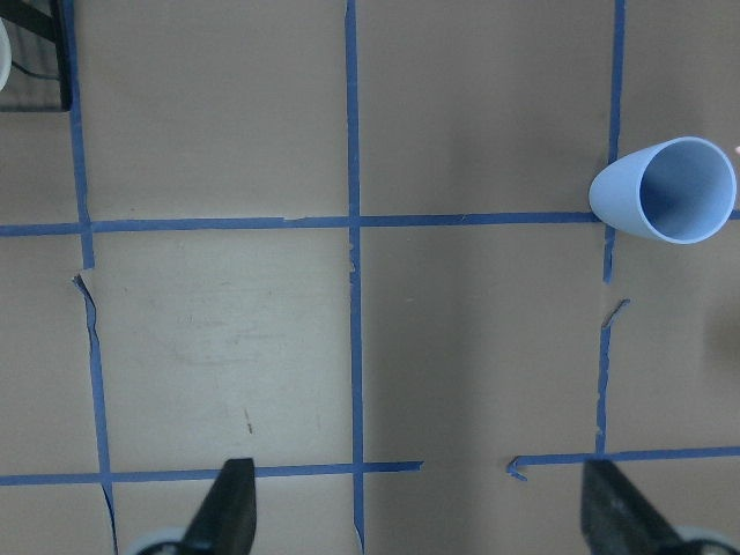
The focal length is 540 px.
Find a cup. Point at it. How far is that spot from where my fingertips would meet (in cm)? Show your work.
Where the fingertips would meet: at (414, 471), depth ≈ 16.0 cm
Cup: at (668, 191), depth ≈ 47.2 cm
Forward = object depth - fingertip depth = 47.2 - 16.0 = 31.2 cm
Right of the fingertips ≈ 24.8 cm
Down from the fingertips ≈ -13.5 cm
Total distance = √(forward² + right² + down²) = √(31.2² + 24.8² + (-13.5)²) = 42.1 cm
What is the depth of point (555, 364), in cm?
52.0
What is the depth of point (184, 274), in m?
0.490
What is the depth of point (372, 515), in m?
0.529
